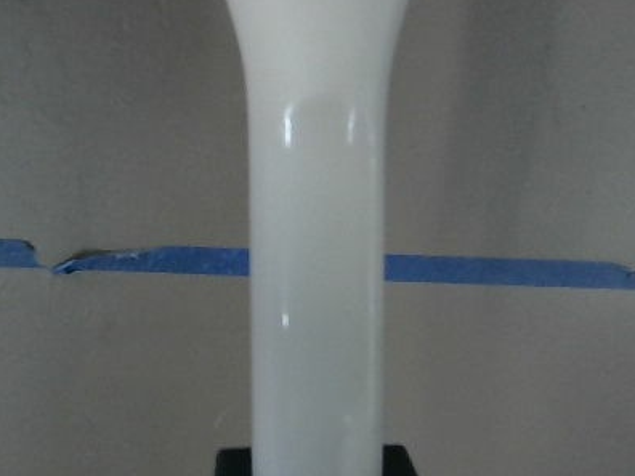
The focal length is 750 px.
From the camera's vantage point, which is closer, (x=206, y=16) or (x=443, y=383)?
(x=206, y=16)

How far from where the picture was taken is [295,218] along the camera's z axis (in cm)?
12.8

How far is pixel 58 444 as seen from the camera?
26.2cm

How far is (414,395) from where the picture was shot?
266 millimetres

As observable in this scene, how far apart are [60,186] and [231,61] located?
6.4cm

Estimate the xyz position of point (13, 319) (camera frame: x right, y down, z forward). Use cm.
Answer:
(-9.9, 2.7, 23.7)

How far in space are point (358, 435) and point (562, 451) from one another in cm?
17.5

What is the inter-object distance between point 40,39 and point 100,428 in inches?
5.40

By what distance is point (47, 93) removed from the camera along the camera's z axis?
0.675ft

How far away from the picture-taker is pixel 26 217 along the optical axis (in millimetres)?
222

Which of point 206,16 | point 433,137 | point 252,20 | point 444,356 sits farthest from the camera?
point 444,356

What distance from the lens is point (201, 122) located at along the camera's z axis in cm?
21.4

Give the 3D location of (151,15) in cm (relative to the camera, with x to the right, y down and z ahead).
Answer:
(-4.5, -6.1, 19.9)

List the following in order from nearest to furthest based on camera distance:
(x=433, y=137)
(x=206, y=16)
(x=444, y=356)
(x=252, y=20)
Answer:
(x=252, y=20) < (x=206, y=16) < (x=433, y=137) < (x=444, y=356)

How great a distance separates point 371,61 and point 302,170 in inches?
0.86

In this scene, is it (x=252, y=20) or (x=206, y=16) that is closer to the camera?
(x=252, y=20)

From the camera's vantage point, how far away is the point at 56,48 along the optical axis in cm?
20.1

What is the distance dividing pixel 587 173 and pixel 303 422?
0.142 metres

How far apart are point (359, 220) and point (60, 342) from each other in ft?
0.494

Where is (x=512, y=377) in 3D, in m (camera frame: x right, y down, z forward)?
(0.067, 0.048, 0.266)

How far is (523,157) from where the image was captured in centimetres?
23.0

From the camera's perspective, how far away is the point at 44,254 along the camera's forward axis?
0.228m

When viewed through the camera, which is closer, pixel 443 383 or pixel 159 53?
pixel 159 53
